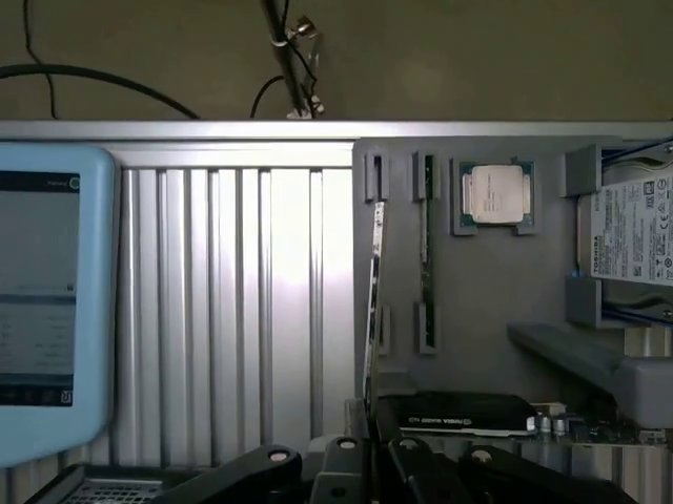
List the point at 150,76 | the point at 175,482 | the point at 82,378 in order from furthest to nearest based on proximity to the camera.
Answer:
1. the point at 150,76
2. the point at 175,482
3. the point at 82,378

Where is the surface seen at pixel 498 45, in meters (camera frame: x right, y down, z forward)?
(0.473, -0.613, 1.188)

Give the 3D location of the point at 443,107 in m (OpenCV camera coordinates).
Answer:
(0.309, -0.429, 1.183)

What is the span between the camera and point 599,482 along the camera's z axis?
12.61 inches

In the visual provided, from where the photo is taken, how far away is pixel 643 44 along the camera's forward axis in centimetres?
119.1

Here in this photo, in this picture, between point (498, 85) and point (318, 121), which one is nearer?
point (318, 121)

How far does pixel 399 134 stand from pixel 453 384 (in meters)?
0.194

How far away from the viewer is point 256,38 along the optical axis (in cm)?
117.1

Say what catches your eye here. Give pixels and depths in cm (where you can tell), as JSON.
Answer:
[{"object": "grey parts tray", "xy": [494, 305], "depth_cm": 31.2}, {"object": "black graphics card", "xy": [464, 414], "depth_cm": 24.2}, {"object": "processor chip", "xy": [496, 194], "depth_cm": 29.7}, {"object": "hard drive", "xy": [635, 242], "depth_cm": 24.4}, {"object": "ram", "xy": [372, 298]}]

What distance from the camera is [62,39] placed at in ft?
3.837

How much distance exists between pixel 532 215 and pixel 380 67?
3.340ft

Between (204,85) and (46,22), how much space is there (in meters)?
0.486

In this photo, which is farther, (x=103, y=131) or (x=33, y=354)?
(x=103, y=131)

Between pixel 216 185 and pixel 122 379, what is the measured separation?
0.169m

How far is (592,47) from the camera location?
119.1 cm

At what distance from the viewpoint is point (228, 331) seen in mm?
323

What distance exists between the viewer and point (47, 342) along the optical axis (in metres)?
0.287

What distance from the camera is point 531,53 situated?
118.9 cm
